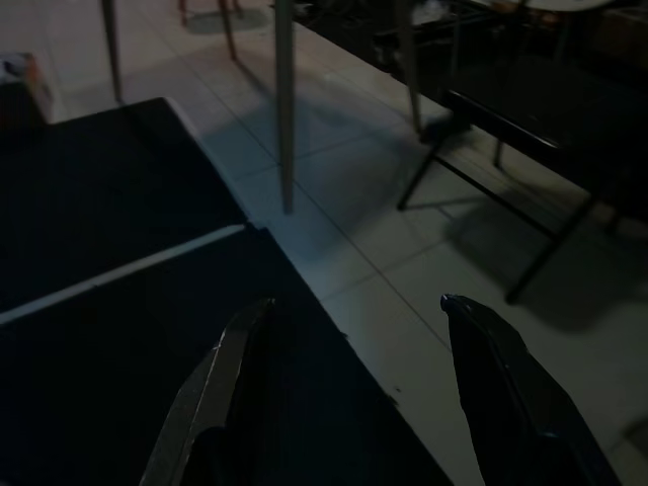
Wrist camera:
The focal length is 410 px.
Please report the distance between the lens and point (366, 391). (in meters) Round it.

Roughly 0.83 m.

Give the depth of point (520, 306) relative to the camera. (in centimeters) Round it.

Roughly 98 cm.

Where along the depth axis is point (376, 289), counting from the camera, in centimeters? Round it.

Roughly 102 cm.

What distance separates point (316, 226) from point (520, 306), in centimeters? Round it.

Roughly 56 cm.

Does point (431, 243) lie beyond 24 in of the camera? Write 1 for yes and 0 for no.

1

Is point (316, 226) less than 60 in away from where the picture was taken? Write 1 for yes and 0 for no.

1

